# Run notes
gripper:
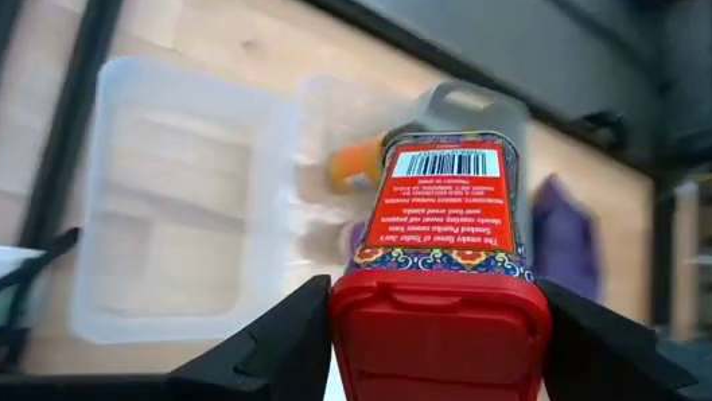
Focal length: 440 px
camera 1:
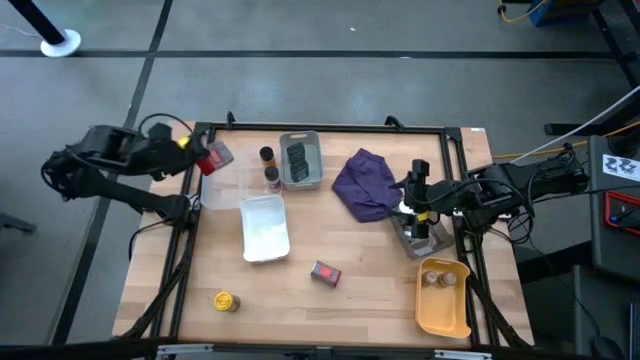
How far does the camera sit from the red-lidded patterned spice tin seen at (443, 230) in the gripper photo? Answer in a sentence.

The depth at the red-lidded patterned spice tin seen at (443, 230) in the gripper photo is 9.6cm.

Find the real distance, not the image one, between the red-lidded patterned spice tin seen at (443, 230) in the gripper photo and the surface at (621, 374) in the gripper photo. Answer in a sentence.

The actual distance between the red-lidded patterned spice tin seen at (443, 230) in the gripper photo and the surface at (621, 374) in the gripper photo is close to 4.4cm.

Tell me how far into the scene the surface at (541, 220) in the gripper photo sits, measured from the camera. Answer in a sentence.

The picture puts the surface at (541, 220) in the gripper photo at a depth of 57.7cm.

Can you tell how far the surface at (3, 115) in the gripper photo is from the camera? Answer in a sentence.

The camera sees the surface at (3, 115) in the gripper photo at a depth of 31.7cm.

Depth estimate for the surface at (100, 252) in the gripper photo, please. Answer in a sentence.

The range from the camera to the surface at (100, 252) in the gripper photo is 33.6cm.

